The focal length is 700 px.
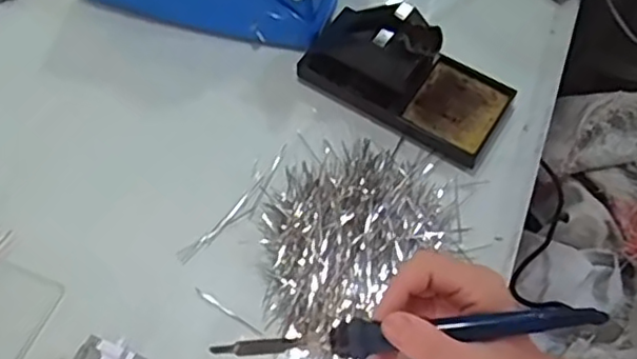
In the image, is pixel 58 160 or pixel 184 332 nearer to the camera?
pixel 184 332

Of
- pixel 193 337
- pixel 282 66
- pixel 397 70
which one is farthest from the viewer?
pixel 282 66

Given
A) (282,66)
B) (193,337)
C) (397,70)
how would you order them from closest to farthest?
(193,337), (397,70), (282,66)

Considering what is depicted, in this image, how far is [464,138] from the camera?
1.728 ft

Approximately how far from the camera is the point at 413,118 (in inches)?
21.18

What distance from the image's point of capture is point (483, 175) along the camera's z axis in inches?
20.73

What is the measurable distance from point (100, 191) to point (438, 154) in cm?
25.4

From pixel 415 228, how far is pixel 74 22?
33.9 cm

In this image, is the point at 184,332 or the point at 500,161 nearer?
the point at 184,332

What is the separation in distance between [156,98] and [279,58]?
0.105 metres

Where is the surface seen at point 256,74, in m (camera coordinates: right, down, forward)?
(-0.051, -0.087, 0.573)

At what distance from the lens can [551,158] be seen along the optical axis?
925 millimetres

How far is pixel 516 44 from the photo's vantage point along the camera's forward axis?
591 mm

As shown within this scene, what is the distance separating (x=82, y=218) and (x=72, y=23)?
18.8cm

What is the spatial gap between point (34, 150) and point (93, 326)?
0.151 metres

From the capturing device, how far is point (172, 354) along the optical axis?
462 millimetres

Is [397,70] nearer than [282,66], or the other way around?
[397,70]

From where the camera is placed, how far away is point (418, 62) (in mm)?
501

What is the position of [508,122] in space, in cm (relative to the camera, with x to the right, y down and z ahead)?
(15.3, -4.6, 55.2)

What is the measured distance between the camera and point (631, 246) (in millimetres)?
898

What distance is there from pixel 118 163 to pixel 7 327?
0.440ft

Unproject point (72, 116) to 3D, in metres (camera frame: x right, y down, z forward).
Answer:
(-0.192, -0.050, 0.553)

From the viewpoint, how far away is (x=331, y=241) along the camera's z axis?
0.485 meters
